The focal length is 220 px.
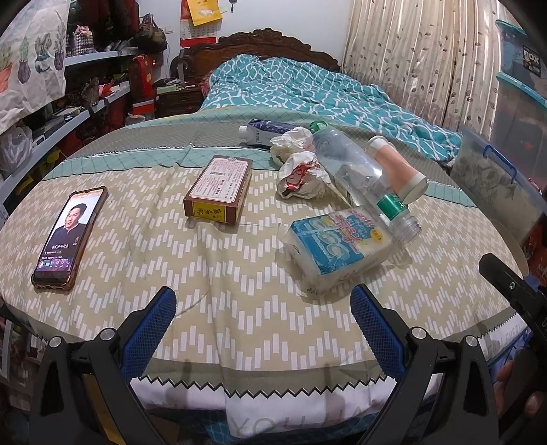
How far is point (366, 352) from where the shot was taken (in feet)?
0.49

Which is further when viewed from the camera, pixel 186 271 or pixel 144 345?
pixel 186 271

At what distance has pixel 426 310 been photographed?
18.0 centimetres

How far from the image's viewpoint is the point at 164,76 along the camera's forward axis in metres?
1.70

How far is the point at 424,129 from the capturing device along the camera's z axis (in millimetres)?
821

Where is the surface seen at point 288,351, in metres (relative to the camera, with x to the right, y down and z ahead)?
(0.013, 0.100, 0.148)

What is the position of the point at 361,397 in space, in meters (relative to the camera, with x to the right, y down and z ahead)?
(0.071, 0.135, 0.118)

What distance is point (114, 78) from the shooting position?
1173 mm

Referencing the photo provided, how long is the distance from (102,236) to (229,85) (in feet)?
4.42

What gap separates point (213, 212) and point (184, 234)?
0.04 m

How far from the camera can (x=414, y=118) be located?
0.95m

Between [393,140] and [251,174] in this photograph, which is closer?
[251,174]

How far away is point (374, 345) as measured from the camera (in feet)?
0.25

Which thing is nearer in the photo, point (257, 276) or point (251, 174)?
point (257, 276)

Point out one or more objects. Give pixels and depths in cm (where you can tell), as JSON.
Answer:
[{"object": "clear capless bottle", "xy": [370, 183]}, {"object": "brown carton", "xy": [219, 190], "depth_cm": 23.9}, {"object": "blue tissue pack", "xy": [336, 245], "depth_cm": 18.8}]

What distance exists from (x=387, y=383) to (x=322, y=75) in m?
2.35

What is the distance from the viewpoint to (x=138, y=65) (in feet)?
4.08
